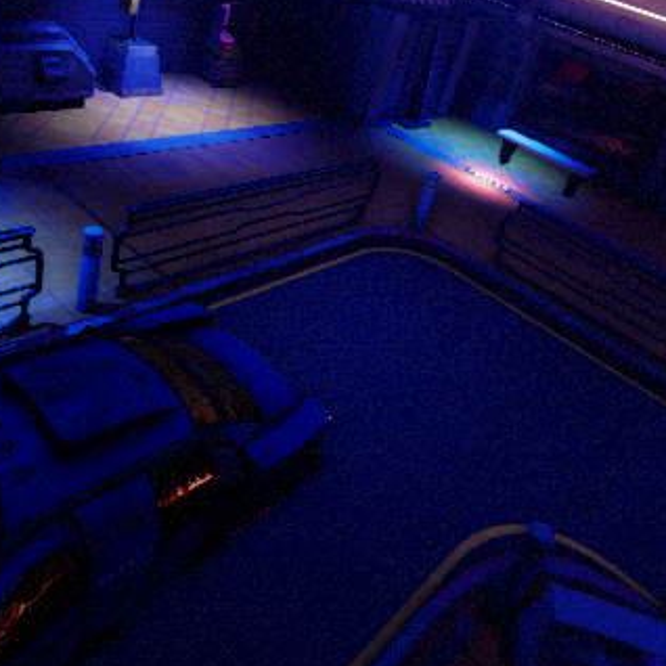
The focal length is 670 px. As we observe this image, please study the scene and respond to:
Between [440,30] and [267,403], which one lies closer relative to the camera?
[267,403]

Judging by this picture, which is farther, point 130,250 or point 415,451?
point 130,250

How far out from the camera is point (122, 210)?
32.3ft

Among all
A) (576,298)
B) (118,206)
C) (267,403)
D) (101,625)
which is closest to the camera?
(101,625)

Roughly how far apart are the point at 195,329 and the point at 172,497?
2.13 meters

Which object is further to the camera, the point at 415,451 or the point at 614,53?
the point at 614,53

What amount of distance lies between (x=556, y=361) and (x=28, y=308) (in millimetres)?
7198

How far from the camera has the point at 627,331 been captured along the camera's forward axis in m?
11.0

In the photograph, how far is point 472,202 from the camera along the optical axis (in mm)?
13745

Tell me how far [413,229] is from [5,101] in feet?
24.4

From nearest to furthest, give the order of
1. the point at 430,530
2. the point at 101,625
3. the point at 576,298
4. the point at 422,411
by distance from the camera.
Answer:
the point at 101,625 → the point at 430,530 → the point at 422,411 → the point at 576,298

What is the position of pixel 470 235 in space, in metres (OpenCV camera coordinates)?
(2.56, -1.88, 12.37)

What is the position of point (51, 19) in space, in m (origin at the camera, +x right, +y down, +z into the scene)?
(-5.56, -6.20, 12.49)

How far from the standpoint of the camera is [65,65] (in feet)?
37.7

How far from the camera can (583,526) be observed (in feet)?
24.8

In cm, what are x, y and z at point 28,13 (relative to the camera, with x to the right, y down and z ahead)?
(-584, -613, 1210)

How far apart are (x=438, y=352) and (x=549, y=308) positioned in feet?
8.51

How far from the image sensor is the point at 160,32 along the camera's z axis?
14.4 metres

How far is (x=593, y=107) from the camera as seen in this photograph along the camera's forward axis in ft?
55.8

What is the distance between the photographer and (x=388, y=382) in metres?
8.64

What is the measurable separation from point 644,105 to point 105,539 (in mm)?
16652

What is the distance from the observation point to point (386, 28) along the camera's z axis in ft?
47.1

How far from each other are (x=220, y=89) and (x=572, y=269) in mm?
9035
